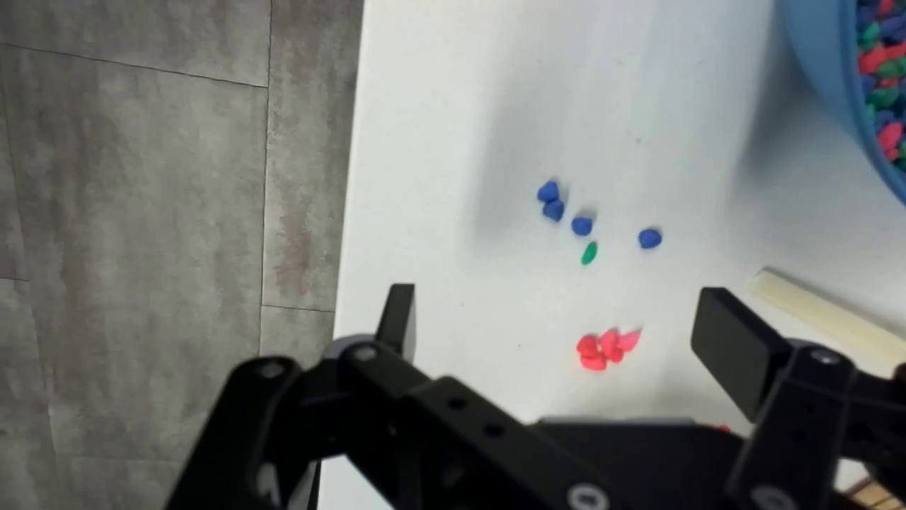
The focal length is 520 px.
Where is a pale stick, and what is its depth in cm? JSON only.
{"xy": [822, 312], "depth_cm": 22.8}
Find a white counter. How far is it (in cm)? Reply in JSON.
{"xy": [439, 142], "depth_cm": 19.0}
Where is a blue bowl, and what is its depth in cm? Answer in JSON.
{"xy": [824, 64], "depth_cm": 14.2}
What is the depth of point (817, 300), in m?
0.225
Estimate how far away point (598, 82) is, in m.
0.186
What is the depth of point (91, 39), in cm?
91.0
